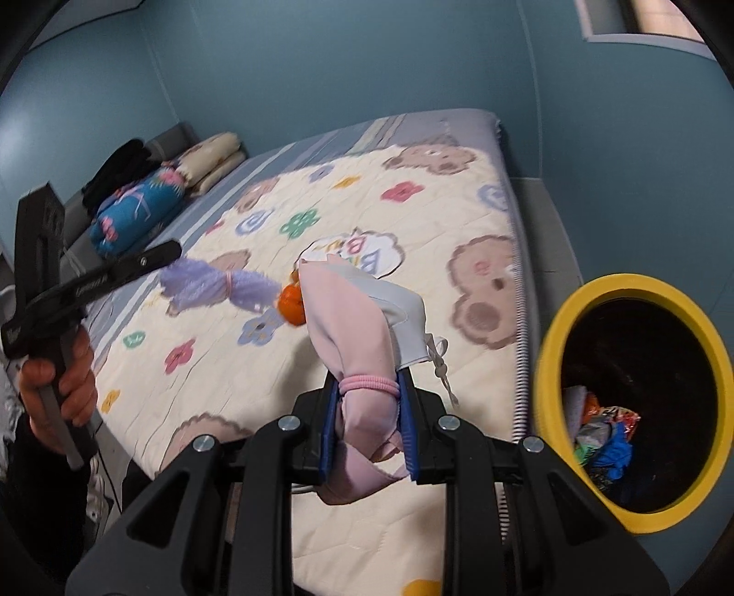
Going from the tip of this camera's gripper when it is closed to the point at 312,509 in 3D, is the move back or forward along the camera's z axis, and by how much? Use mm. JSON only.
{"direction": "forward", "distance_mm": 55}

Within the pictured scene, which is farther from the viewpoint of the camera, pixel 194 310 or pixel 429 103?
pixel 429 103

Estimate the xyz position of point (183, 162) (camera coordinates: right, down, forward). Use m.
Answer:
(-1.208, -0.879, 1.386)

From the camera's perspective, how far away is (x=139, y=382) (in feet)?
1.23

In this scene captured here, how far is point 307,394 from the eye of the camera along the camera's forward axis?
0.10 metres

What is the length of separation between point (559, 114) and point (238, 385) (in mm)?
1439

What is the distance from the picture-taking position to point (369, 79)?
130.1cm

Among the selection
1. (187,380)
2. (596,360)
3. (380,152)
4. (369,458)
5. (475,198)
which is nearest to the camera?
(369,458)

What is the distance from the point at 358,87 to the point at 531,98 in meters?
1.02

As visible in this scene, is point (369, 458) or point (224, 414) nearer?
point (369, 458)

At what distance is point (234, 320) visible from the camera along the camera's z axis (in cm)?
43.2

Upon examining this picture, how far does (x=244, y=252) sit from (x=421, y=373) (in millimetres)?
498

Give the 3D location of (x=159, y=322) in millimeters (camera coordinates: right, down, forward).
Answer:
(-465, 57, 500)

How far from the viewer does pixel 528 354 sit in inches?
9.90

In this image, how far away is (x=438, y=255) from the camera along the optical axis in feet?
1.22

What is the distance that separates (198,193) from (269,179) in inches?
39.81

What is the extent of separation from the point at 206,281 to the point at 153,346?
38.8cm

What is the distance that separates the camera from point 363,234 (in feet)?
1.56

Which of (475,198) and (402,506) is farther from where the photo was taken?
(475,198)

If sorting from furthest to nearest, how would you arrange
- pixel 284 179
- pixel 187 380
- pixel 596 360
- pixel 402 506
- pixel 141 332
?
pixel 284 179
pixel 141 332
pixel 187 380
pixel 596 360
pixel 402 506

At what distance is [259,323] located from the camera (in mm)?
405

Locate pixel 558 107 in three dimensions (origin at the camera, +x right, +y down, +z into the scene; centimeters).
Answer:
(82.7, -82.9, 80.9)

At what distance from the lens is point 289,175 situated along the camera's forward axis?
84.5 centimetres

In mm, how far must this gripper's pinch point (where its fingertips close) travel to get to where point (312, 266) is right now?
60

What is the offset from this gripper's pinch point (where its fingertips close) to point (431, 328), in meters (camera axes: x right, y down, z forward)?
(0.066, -0.004, 0.164)

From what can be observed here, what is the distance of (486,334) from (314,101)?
1854mm

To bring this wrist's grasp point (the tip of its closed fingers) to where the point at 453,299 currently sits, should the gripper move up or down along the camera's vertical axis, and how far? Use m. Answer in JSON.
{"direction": "up", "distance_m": 0.034}
